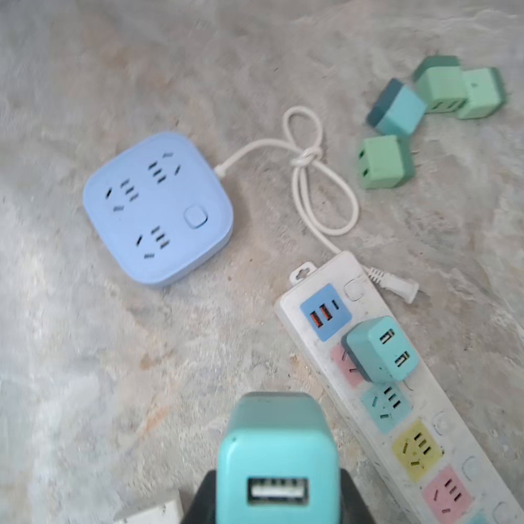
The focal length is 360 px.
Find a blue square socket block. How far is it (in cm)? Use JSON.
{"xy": [154, 198], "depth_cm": 28.4}
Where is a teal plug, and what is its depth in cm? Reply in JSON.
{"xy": [277, 470], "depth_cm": 7.0}
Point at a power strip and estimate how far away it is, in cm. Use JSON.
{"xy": [469, 518], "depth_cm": 29.2}
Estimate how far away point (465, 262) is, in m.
0.378
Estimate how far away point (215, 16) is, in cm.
37.3
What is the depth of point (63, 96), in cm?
32.2
